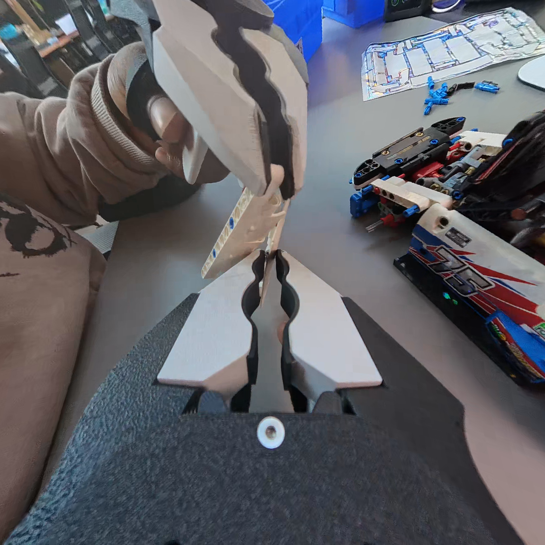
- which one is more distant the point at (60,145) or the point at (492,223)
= point at (60,145)
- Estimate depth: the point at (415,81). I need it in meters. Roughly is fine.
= 0.30
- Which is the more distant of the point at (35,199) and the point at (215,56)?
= point at (35,199)
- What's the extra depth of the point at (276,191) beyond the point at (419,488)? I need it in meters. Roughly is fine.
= 0.04
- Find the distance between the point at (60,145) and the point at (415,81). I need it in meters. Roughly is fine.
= 0.44
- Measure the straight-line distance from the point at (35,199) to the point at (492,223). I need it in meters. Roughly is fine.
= 0.45
